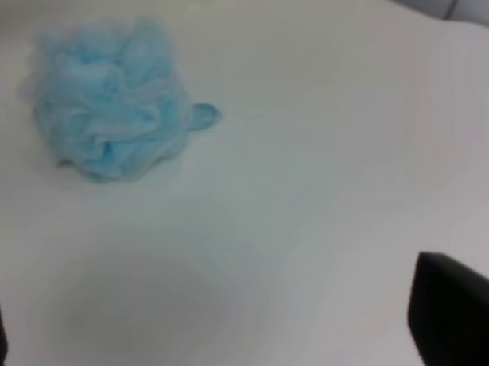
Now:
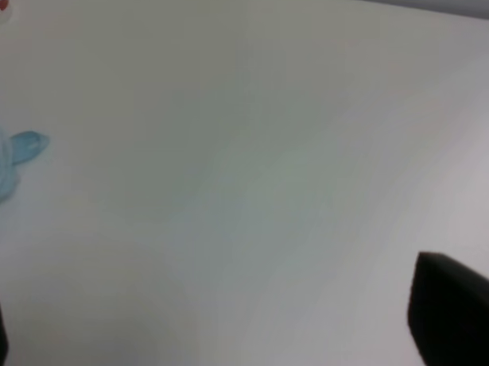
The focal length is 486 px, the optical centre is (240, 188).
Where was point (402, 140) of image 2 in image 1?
out of view
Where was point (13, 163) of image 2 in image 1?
[188, 129]
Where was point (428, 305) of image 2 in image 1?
on the gripper
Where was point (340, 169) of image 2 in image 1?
out of view
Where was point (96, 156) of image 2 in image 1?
[260, 145]
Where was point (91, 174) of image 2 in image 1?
[250, 160]
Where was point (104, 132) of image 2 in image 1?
[273, 125]
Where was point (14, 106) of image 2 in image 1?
[203, 77]
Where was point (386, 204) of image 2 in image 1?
out of view
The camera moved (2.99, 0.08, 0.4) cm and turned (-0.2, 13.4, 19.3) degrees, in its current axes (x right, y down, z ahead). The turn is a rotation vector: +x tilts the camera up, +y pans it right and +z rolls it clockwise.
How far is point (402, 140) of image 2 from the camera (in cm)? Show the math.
Match in image 1: out of view, so can't triangulate
Estimated depth ~ 46.7 cm
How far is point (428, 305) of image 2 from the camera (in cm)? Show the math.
Match in image 1: it moves with the camera, so can't triangulate
Estimated depth ~ 11.1 cm
